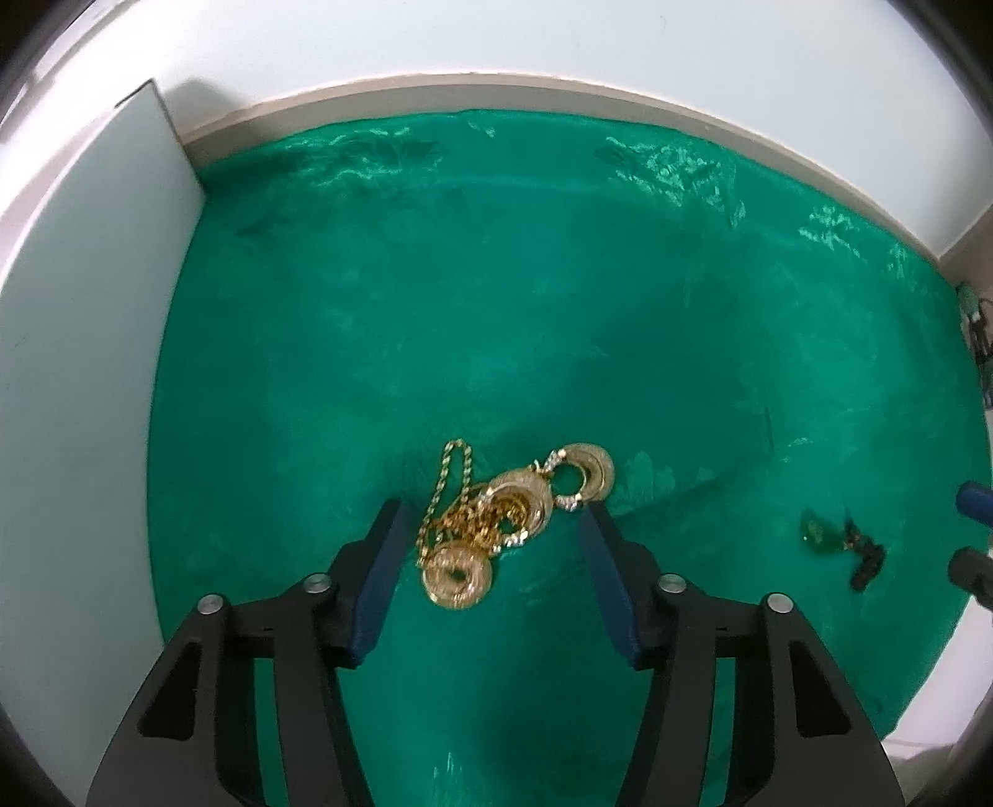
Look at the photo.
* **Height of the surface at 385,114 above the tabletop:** 2.1 centimetres.
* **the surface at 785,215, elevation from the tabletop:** 0.0 centimetres.
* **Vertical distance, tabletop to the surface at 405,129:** 1.5 centimetres.
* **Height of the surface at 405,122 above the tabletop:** 1.9 centimetres.
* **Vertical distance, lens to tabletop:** 12.5 centimetres.
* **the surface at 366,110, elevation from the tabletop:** 2.4 centimetres.
